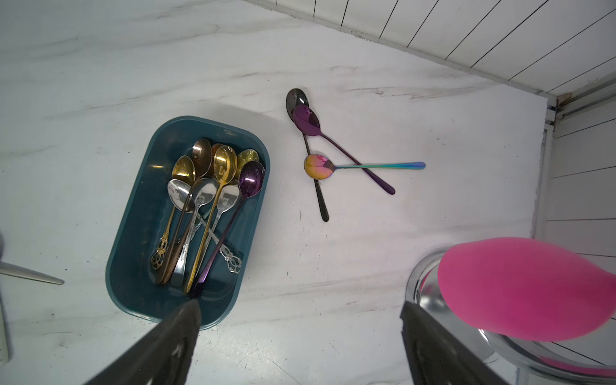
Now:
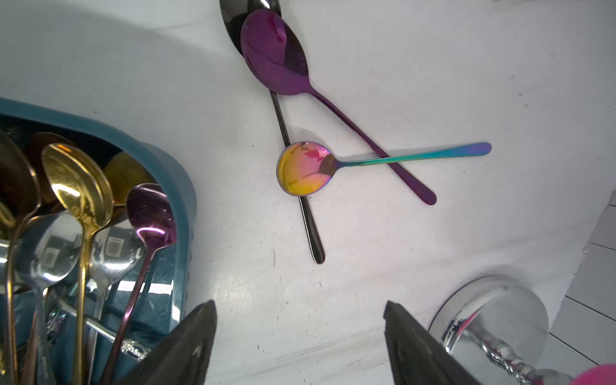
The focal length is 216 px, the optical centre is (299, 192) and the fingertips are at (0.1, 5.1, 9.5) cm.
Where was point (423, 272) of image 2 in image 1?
[394, 240]
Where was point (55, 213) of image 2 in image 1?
[209, 178]
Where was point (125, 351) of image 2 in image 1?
[221, 250]
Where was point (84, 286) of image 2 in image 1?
[212, 211]
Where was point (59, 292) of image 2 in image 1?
[201, 215]
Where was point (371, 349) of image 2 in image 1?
[363, 294]
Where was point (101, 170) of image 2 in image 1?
[236, 155]
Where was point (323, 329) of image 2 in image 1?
[328, 270]
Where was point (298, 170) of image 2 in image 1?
[314, 164]
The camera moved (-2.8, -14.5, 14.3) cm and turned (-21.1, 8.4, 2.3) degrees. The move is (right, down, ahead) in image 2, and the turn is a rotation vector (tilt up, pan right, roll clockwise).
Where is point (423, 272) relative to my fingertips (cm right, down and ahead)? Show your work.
Same point in image 1: (394, 240)
Lens distortion: small
Without the rotation = (394, 240) rotated by (21.1, -8.4, -2.3) degrees = (357, 156)
Shift in y = 156 - 272 = -116 px
Pixels from centre = 156 - 192 = -36 px
Depth = (focal length · move down - pixels from centre · move ahead) / shift = (216 · (-14.5) - (-36) · 14.3) / (-116) = (-3132 - (-514.8)) / (-116) = -2617.2 / (-116) = 22.6 cm
Right of the camera ≈ 13.0 cm
Down from the camera ≈ 7.8 cm
From the fingertips = (right, down, depth) - fingertips = (13.0, 7.8, 22.6) - (0.1, 5.1, 9.5) = (12.9, 2.7, 13.1) cm
If I closed now, would that point be between the fingertips? no
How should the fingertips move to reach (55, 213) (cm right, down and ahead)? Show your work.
Same point in image 1: (209, 178)
Lens distortion: small
Without the rotation = (209, 178) rotated by (21.1, -8.4, -2.3) degrees = (155, 92)
Shift in y = 92 - 213 = -121 px
Pixels from centre = 92 - 192 = -100 px
Depth = (focal length · move down - pixels from centre · move ahead) / shift = (216 · (-14.5) - (-100) · 14.3) / (-121) = (-3132 - (-1430)) / (-121) = -1702 / (-121) = 14.1 cm
Right of the camera = (x - centre x) · depth / focal length = (55 - 299) · 14.1 / 216 = -15.9 cm
Down from the camera = (y - centre y) · depth / focal length = (213 - 192) · 14.1 / 216 = 1.4 cm
From the fingertips = (right, down, depth) - fingertips = (-15.9, 1.4, 14.1) - (0.1, 5.1, 9.5) = (-16.0, -3.7, 4.6) cm
If I closed now, would that point be between the fingertips? no
